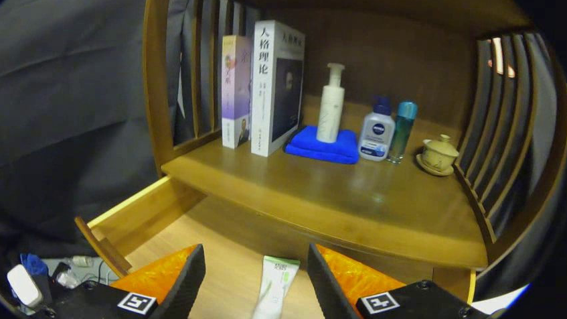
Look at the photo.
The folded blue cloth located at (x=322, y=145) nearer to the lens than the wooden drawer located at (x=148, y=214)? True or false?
False
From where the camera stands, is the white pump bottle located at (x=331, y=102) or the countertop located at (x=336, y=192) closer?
Looks like the countertop.
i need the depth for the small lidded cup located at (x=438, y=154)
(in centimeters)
Its depth is about 35.8 centimeters.
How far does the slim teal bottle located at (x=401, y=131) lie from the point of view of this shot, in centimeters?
About 38.5 centimeters.
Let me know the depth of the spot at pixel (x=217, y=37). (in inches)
13.8 inches, roughly.
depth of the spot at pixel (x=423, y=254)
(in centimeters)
Looks like 19.2 centimeters.
